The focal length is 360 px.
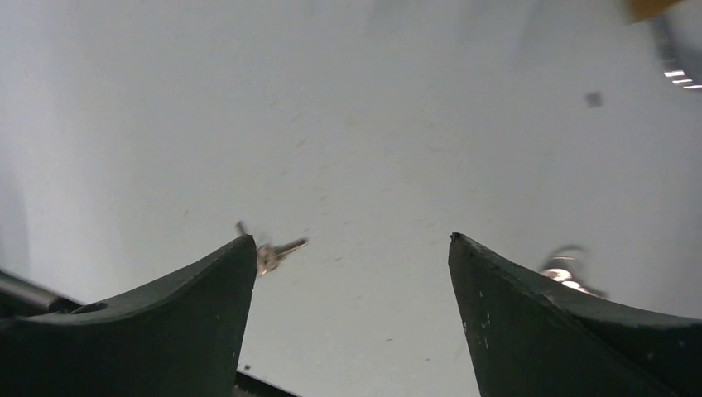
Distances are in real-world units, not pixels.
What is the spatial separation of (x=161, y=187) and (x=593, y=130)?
29.5cm

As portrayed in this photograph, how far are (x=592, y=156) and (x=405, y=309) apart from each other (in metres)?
0.155

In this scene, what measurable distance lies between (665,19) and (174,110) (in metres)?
0.292

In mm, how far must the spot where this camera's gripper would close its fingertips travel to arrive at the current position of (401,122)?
99

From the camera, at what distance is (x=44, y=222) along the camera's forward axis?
31.8cm

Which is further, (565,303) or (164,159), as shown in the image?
(164,159)

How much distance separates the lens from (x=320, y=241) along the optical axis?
0.257 meters

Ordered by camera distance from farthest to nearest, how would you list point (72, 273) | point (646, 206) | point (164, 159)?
point (72, 273)
point (164, 159)
point (646, 206)

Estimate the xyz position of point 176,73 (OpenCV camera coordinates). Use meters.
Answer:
(-0.122, -0.087, 0.243)

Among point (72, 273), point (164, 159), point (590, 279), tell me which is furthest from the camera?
point (72, 273)

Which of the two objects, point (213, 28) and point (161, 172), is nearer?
point (213, 28)

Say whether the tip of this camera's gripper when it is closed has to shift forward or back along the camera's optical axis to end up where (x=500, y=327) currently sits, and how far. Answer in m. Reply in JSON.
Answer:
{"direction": "back", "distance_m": 0.052}

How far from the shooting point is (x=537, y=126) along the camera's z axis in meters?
0.201

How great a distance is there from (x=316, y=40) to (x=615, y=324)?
0.680 ft

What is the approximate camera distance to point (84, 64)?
0.257 meters

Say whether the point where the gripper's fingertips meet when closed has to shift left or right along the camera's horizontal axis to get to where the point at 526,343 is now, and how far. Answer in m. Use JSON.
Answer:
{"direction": "right", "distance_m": 0.041}

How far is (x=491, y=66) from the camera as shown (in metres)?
0.197

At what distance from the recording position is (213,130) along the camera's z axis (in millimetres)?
250

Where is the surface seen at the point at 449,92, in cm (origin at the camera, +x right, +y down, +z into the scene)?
(5.5, -6.3, 20.7)

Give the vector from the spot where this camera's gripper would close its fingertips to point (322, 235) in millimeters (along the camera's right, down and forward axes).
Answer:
(-22, 8, 106)

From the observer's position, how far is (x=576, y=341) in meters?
0.064

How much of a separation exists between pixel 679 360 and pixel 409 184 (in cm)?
18.4

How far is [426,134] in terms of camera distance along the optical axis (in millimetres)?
217

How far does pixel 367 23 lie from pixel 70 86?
23.1 cm

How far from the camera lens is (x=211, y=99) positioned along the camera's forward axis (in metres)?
0.243

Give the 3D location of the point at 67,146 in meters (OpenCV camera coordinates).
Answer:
(-0.232, -0.043, 0.285)

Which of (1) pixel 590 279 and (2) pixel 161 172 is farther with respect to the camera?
(2) pixel 161 172
